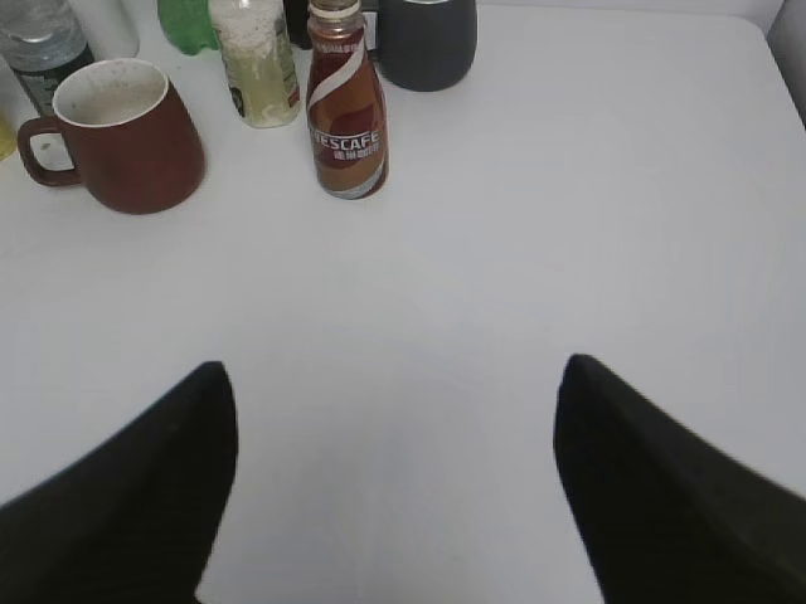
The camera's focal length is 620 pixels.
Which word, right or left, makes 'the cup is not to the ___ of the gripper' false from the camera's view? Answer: left
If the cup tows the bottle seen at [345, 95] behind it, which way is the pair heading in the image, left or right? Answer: left
